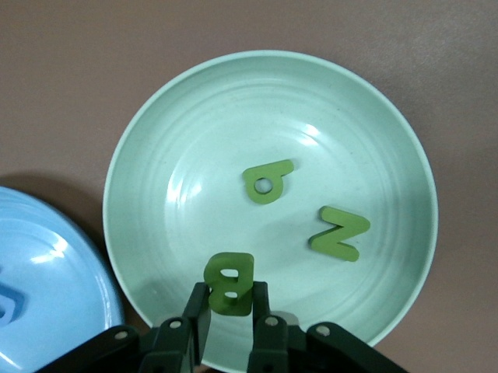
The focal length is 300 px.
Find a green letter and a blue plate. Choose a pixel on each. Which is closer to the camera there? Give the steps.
Green letter: at (352, 224), depth ≈ 18.9 cm
Blue plate: at (59, 299), depth ≈ 22.3 cm
Comparison: 18.9 < 22.3
Answer: green letter
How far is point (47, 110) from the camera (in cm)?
21.3
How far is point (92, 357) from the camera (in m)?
0.096
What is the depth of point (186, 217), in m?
0.205
